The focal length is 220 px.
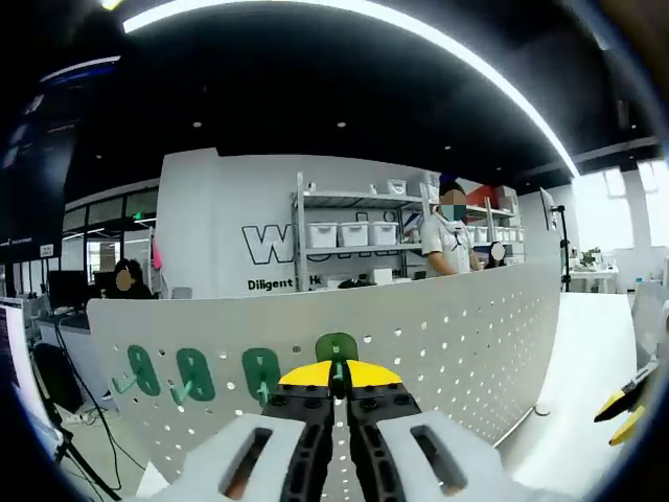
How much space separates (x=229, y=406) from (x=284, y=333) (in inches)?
3.03

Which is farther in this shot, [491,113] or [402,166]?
[402,166]

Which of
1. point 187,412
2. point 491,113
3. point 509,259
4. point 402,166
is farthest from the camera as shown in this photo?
point 509,259

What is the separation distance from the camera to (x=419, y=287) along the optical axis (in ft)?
0.543

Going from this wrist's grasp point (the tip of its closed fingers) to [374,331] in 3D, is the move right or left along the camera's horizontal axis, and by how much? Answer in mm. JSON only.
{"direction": "right", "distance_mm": 31}

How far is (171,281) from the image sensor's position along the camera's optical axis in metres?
1.975

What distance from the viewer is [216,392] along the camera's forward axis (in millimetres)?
121

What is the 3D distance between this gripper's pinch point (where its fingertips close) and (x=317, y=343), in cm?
0.9

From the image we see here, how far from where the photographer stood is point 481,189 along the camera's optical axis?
11.927ft

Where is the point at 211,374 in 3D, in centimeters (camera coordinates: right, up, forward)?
(-8.7, -8.2, 12.1)

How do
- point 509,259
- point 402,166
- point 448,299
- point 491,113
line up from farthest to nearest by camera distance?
1. point 509,259
2. point 402,166
3. point 491,113
4. point 448,299

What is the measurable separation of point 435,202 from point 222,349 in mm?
2890

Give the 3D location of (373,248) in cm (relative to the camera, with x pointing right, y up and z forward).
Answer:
(38.5, 9.5, 226.3)

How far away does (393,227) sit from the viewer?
2366mm

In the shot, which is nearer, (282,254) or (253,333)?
(253,333)

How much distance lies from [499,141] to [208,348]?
3729 millimetres

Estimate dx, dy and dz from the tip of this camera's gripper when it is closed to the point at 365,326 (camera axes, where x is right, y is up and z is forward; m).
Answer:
(0.023, 0.001, 0.028)

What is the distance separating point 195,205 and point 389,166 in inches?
106.17

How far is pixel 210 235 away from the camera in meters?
2.227

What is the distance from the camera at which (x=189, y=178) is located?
2.114m

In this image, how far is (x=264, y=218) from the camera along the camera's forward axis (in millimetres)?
2543

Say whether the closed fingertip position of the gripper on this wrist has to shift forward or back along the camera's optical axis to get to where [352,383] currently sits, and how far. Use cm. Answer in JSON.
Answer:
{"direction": "back", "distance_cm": 4.3}

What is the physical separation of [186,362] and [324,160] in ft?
9.834

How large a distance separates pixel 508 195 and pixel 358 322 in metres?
5.316

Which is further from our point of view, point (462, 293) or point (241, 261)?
point (241, 261)

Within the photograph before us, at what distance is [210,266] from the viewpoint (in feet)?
7.225

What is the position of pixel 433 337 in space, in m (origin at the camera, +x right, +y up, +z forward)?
(0.083, -0.068, 0.169)
